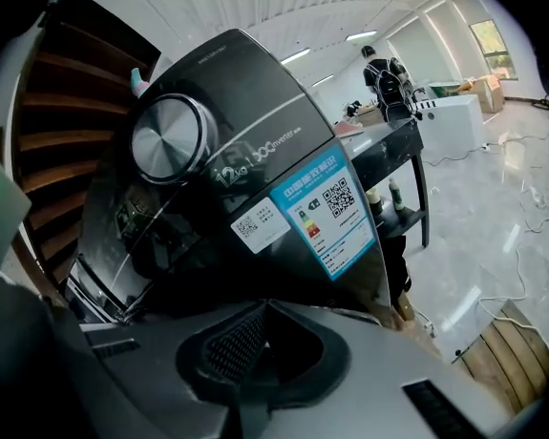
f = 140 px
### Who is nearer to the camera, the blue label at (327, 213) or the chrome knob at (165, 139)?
chrome knob

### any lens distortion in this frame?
Yes, strong fisheye distortion

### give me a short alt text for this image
Wrist-camera view of a dark appliance in a bright room

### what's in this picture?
A dark appliance with a round silver dial and stickers fills the near view, with a black table, a person wearing a backpack-like rig and a shiny pale floor behind it.

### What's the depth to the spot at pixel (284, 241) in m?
0.12

